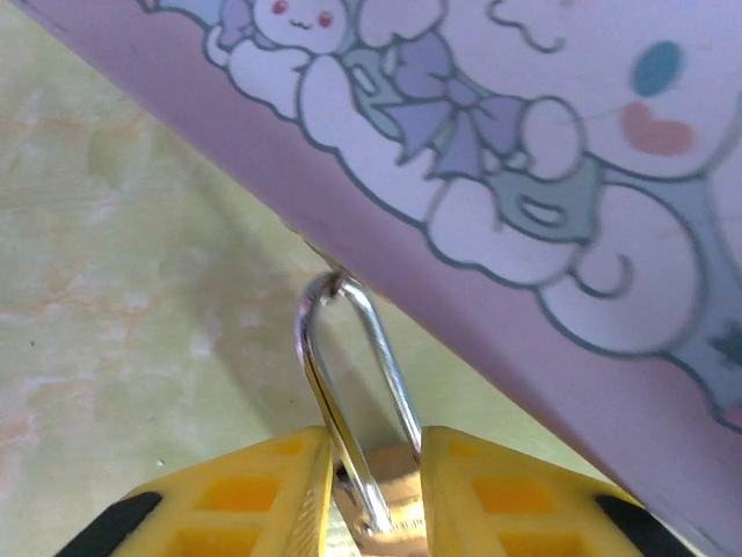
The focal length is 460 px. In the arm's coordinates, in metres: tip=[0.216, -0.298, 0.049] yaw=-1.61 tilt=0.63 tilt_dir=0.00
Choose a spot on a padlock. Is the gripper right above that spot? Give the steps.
Padlock: pixel (377, 492)
Where the gripper would land: (379, 396)
Offset right in the picture ~ 0.001 m
Offset up in the picture ~ -0.020 m
Picture right, in the arm's axes = (cos(yaw), sin(yaw)) = (cos(-1.61), sin(-1.61)) = (-0.039, -0.999)
Picture up, in the arm's axes = (-sin(yaw), cos(yaw)) = (0.999, -0.039)
Move = offset right * picture right + offset up * picture up = 0.001 * (-0.039, -0.999) + (-0.020) * (0.999, -0.039) = (-0.020, 0.000) m
Goal = tip + move = (0.216, -0.298) + (-0.020, 0.000) = (0.196, -0.298) m
Distance to move = sqrt((-0.020)**2 + 0.000**2) = 0.02000 m
Lined up (within 0.02 m)? 0.02000 >= 0.02, so no
